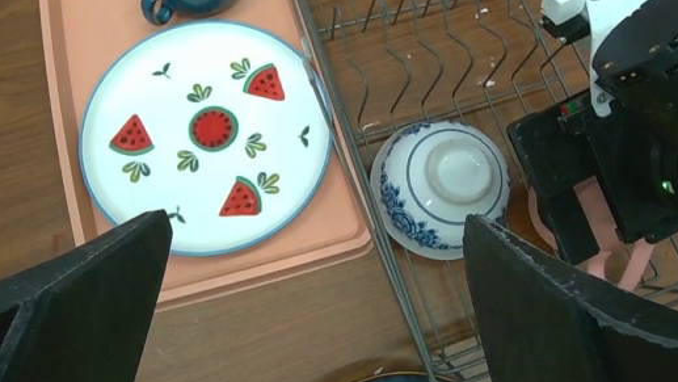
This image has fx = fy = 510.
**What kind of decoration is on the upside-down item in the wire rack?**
Blue floral pattern

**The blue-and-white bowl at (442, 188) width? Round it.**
About 4 in

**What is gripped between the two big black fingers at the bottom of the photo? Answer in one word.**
Nothing

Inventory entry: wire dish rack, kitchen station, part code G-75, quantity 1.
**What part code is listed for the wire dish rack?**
G-75

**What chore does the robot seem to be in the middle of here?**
Handling dishes at a drying rack

